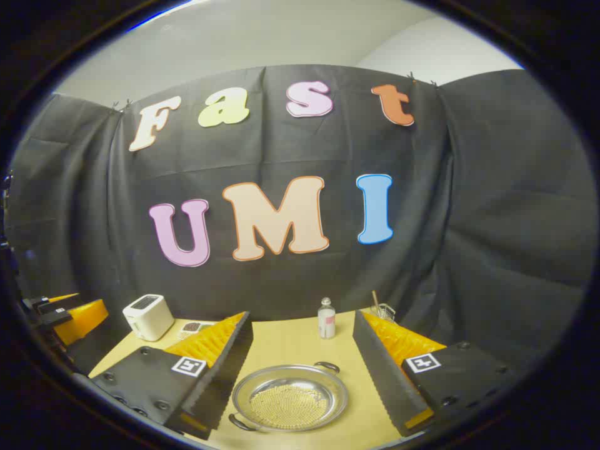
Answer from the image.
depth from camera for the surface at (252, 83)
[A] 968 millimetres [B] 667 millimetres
B
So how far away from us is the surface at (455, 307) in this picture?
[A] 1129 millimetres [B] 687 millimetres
B
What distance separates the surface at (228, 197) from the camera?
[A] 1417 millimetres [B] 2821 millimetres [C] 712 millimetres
C
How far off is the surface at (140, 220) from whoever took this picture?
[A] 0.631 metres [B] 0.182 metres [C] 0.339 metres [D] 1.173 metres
A
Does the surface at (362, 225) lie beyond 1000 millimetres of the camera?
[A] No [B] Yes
A
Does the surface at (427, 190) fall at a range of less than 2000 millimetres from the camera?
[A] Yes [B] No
A
